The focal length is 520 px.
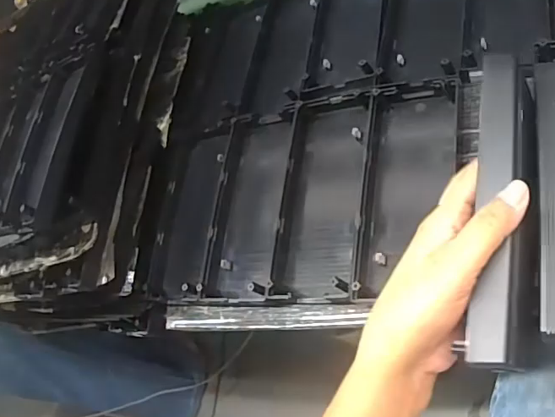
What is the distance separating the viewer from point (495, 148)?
24.4 centimetres

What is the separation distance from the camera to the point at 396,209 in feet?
1.22

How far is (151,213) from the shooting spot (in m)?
0.50

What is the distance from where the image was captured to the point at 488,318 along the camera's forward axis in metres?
0.22

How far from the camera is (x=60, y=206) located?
1.322ft

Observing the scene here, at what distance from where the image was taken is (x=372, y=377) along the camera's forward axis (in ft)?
0.79

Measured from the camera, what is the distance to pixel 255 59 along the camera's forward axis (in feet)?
1.71

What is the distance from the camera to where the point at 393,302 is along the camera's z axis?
0.771 feet

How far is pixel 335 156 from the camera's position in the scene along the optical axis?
42.8 centimetres
